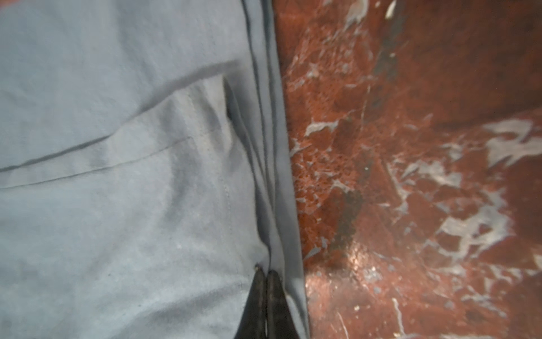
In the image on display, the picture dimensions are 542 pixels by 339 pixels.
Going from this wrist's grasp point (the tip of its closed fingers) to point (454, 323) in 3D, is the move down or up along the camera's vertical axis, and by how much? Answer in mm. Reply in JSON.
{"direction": "down", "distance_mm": 19}

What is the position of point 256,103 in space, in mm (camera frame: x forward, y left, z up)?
(84, 4, 28)

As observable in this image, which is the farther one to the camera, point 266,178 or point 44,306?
point 44,306

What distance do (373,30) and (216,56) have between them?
6.6 cm

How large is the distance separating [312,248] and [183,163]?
75 millimetres

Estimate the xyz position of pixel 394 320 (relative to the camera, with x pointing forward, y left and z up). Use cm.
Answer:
(9.8, -6.7, -7.2)

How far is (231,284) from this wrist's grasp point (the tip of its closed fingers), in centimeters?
2.0

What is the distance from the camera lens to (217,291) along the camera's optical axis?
0.103 meters

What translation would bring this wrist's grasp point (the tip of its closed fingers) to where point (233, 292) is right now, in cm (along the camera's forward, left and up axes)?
(1.0, 1.6, -1.2)

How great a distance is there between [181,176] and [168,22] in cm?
6.3

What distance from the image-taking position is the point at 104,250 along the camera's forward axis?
10.3 cm

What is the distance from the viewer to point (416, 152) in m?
0.083

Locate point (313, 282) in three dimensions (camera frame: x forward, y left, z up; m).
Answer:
(0.102, -0.026, -0.056)

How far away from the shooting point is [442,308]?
0.302ft

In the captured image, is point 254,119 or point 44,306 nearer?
point 254,119

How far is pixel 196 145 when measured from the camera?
0.283ft

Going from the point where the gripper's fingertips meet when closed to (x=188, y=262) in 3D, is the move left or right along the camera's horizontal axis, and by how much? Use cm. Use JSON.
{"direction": "left", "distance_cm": 3.8}

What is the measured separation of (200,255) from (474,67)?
0.141 m

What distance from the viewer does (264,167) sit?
0.291ft

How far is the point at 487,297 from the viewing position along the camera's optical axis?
0.287ft

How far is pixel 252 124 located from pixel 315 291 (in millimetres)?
88

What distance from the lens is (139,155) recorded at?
9.1cm

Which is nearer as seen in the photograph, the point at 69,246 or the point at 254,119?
the point at 254,119

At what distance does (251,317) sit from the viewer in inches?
2.55

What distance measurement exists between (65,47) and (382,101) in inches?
5.77
